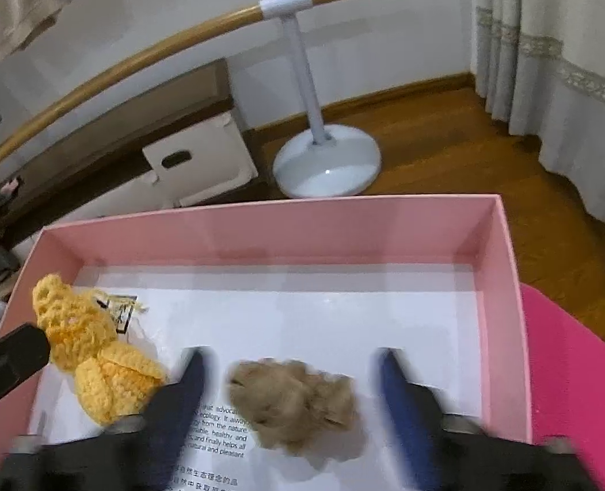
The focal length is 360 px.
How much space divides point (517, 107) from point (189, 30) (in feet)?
3.648

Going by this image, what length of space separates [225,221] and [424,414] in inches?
5.20

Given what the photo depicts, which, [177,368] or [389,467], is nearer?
[389,467]

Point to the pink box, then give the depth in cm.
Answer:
(271,217), 17.1 cm

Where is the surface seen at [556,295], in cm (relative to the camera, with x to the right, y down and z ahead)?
(74.7, 13.3, 84.0)

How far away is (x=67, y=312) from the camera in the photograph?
0.163 metres

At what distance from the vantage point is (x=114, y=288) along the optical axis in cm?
21.9

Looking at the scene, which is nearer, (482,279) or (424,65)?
(482,279)

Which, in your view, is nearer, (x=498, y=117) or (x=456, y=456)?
(x=456, y=456)

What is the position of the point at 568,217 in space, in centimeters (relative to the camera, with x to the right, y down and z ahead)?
(90.8, -11.0, 96.4)

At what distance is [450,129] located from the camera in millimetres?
1314

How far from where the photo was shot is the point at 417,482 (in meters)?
0.069

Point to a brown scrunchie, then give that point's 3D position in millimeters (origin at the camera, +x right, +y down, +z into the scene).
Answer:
[295,404], at (-3, 61, 128)

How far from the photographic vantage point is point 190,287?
0.673ft

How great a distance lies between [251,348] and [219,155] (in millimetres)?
1002

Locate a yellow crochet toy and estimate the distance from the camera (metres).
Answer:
(93,349), 0.160 metres

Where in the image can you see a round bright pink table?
(593, 413)

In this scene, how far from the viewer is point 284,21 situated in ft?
2.766

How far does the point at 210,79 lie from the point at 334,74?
0.558 meters

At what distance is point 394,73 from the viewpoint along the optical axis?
1.406 m

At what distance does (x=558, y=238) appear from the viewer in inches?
36.84
